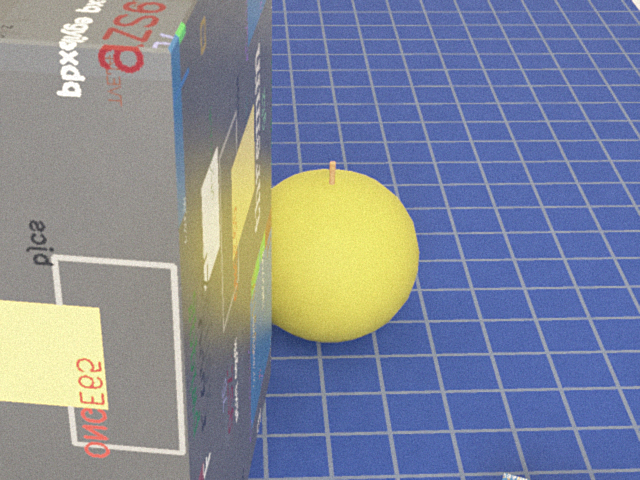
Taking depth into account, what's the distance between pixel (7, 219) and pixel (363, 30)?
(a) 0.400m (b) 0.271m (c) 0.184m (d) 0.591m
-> d
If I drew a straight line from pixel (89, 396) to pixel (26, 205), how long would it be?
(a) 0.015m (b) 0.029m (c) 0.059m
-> c
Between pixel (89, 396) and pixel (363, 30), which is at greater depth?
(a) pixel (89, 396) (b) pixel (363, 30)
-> b
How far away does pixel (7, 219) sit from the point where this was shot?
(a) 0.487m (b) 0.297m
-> b
